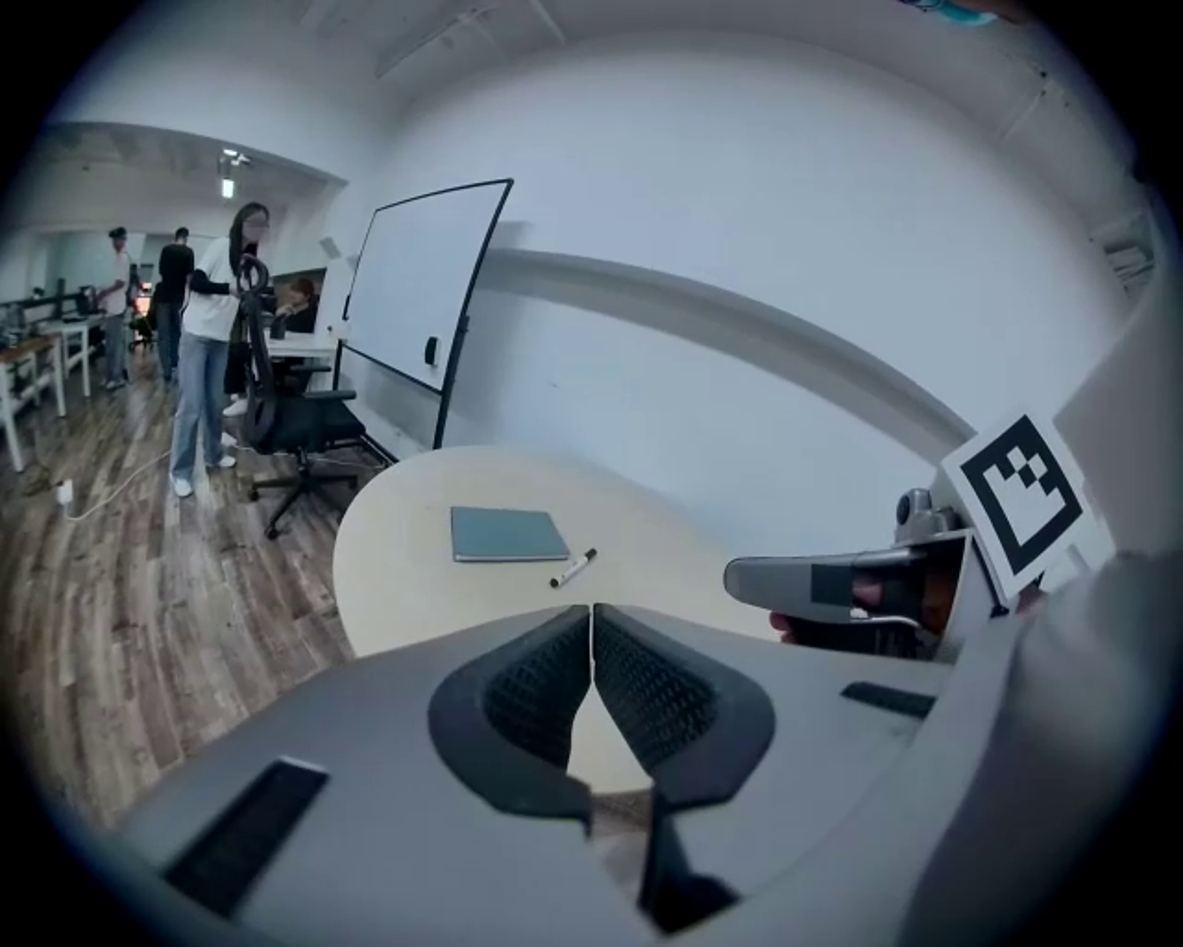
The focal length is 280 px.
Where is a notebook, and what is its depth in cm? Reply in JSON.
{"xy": [483, 533], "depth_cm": 52.9}
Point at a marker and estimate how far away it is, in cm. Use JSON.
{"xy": [577, 566], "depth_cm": 52.9}
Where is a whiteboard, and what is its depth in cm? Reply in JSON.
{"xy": [426, 245], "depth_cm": 98.9}
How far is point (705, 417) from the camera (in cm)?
101.7
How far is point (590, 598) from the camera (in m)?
0.480
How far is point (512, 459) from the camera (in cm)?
94.3
